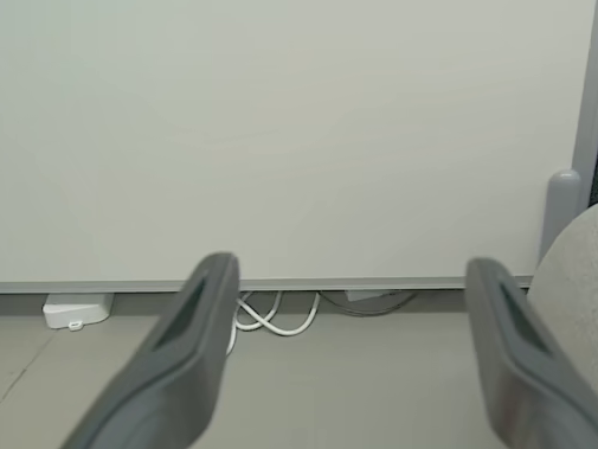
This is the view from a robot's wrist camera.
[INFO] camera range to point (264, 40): 66.7 cm
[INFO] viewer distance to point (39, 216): 83.5 cm
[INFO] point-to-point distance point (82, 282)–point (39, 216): 11.6 cm
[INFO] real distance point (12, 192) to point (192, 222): 24.6 cm
